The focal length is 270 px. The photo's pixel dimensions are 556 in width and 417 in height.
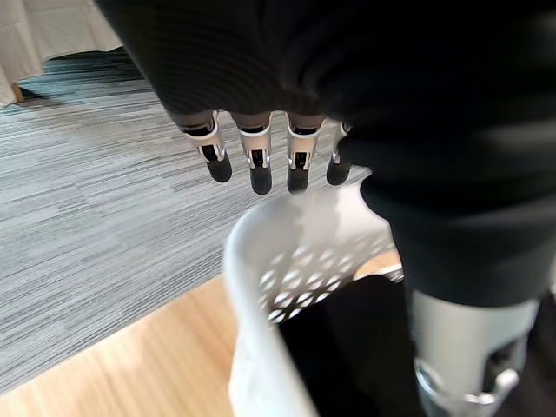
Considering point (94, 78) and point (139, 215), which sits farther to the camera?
point (94, 78)

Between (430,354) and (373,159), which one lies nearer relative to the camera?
(373,159)

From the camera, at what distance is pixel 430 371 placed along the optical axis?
0.311 ft

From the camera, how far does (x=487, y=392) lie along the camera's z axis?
0.292 ft

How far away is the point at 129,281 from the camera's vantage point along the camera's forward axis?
1.900 ft

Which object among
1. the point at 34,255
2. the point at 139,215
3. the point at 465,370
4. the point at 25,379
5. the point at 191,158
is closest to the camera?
the point at 465,370

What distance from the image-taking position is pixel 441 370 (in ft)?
0.299

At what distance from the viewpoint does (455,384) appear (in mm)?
91

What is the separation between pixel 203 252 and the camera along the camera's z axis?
2.233ft

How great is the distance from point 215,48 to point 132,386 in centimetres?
20.7

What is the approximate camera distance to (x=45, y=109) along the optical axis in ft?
2.779

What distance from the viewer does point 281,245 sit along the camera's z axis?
0.169 m

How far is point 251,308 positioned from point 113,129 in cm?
94.6

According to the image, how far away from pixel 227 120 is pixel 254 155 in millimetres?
1024

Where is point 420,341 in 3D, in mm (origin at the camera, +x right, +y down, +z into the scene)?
(46, 40, 91)

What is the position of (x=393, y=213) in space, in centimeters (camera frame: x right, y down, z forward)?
(2.8, -0.3, 6.9)

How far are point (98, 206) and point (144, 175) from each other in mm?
157

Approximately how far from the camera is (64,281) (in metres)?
0.543

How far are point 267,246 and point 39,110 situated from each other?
1.072 metres

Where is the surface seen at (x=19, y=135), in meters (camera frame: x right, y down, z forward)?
(-0.745, -0.252, 0.757)

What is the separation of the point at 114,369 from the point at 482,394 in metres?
0.209

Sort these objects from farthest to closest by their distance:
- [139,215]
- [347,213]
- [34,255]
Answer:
[139,215], [34,255], [347,213]

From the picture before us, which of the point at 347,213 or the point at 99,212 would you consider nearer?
the point at 347,213
